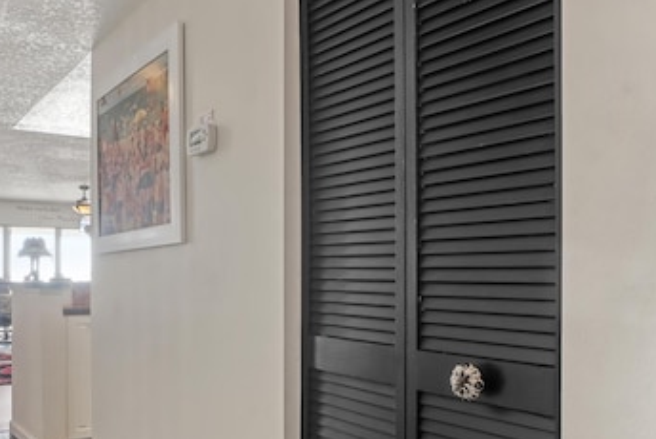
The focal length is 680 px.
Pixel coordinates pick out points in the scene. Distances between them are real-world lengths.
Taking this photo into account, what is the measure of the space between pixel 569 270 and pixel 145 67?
6.59 ft

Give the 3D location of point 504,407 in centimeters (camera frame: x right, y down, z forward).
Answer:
(33, 36, 130)

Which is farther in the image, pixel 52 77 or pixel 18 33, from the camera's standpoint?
pixel 52 77

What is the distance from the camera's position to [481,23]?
139cm

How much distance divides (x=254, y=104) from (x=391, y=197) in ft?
2.12

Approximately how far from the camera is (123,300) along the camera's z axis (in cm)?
285

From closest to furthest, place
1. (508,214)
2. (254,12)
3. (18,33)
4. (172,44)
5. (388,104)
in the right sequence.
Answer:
(508,214), (388,104), (254,12), (172,44), (18,33)

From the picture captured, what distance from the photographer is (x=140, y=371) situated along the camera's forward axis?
268cm

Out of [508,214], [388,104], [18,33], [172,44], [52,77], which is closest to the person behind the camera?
[508,214]

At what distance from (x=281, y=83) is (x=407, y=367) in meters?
0.88

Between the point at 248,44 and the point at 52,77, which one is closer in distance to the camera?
the point at 248,44

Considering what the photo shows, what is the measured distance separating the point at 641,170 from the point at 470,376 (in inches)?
19.3

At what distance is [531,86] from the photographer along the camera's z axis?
1.28 m

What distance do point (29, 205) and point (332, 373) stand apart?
1157cm

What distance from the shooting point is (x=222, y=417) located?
6.98ft

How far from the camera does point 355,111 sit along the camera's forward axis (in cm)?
173

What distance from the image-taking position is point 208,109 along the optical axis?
89.4 inches

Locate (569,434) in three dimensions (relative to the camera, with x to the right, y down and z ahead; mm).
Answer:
(407, 366, 1167)

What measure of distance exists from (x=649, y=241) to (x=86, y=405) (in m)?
3.75

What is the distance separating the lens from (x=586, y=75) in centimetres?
117

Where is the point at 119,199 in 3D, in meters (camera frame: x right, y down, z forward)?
(-0.91, -0.09, 2.90)

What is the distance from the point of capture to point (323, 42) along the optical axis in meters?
1.86

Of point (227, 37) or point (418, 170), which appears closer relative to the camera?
point (418, 170)
